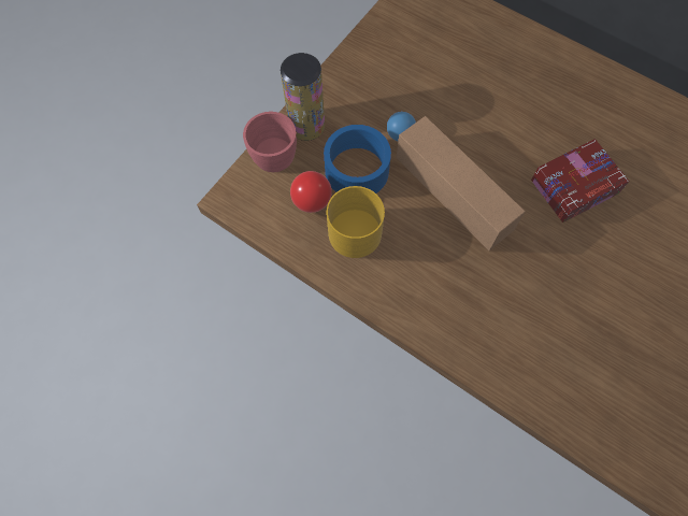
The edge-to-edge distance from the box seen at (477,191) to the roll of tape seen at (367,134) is 0.6 in.
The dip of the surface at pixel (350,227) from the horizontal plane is 0 degrees.
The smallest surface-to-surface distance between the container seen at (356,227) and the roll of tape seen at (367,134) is 0.6 in.
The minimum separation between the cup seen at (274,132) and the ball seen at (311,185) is 1.3 in.
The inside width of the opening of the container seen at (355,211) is 2.8 in.
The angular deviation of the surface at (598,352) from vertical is 90 degrees.
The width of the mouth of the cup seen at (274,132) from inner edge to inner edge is 2.6 in.
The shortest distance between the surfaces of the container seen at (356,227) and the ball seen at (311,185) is 0.5 in.
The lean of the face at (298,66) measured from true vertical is 90 degrees.
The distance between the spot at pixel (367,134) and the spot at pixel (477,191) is 7.0 in.
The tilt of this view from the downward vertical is 22 degrees.
